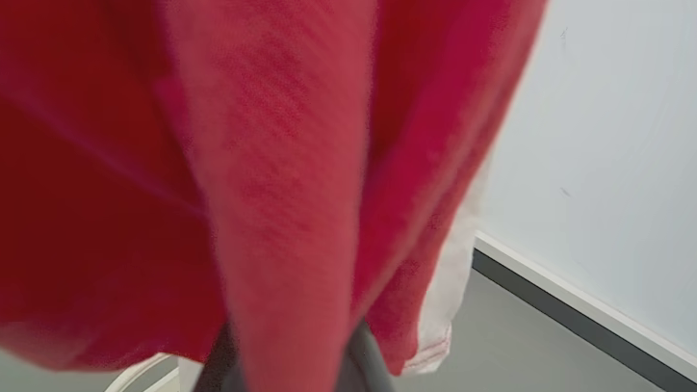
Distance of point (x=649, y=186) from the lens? 57.7 centimetres
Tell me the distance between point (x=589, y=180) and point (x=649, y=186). 6.5 centimetres
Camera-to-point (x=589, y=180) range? 62.3 centimetres
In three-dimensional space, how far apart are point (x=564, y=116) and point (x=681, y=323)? 29.7 centimetres
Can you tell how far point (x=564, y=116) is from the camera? 61.1 centimetres
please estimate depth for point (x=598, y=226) 64.0 centimetres
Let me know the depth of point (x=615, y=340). 67.5 centimetres
